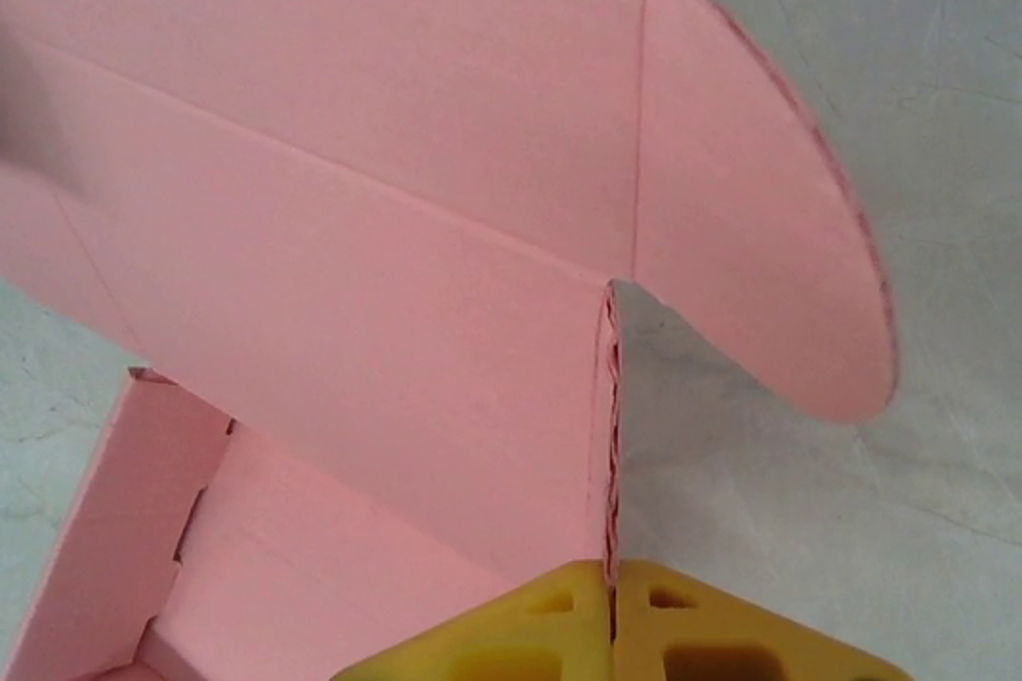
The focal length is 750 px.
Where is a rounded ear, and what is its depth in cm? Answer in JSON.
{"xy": [756, 247], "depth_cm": 7.6}
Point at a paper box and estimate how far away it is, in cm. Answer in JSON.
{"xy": [346, 132], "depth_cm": 9.9}
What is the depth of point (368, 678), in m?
0.07
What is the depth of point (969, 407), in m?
0.18
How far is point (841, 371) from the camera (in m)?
0.08
